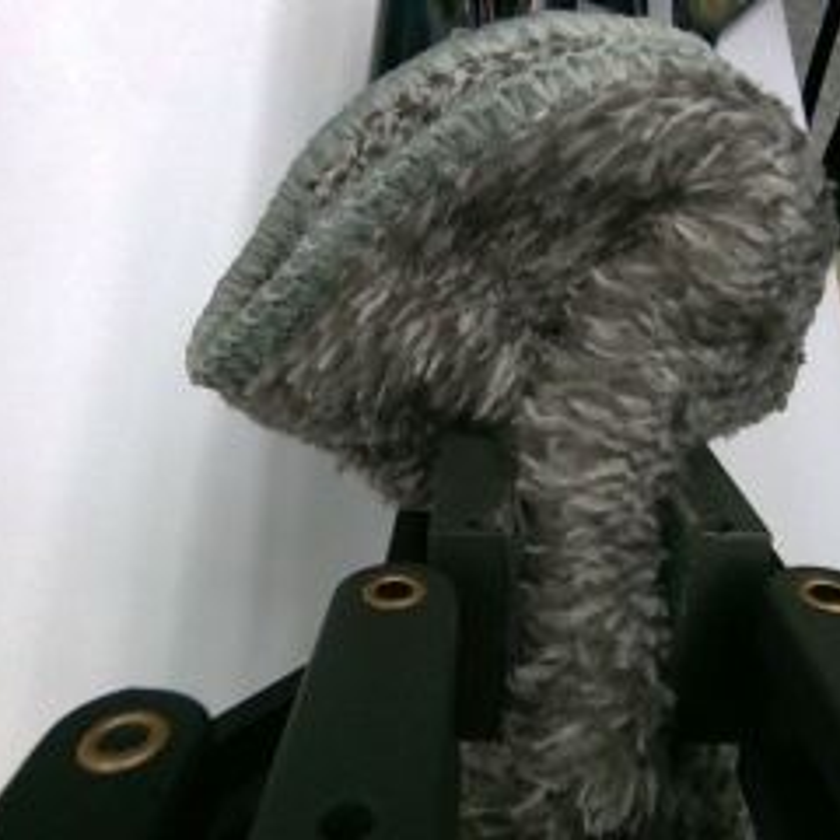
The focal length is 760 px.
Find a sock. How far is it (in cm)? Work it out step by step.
Position in the image: (544, 299)
Edges: (191, 372), (689, 449)
Size in pixels = sqrt((689 - 191)**2 + (449 - 372)**2) = 504 px
Physical size ~ 6.0 cm
Distance from the camera = focal length * physical size / size in pixels = 760 * 6.0 / 504 = 9.0 cm
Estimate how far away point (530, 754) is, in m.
0.078
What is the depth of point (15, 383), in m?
0.215
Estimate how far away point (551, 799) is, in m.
0.077
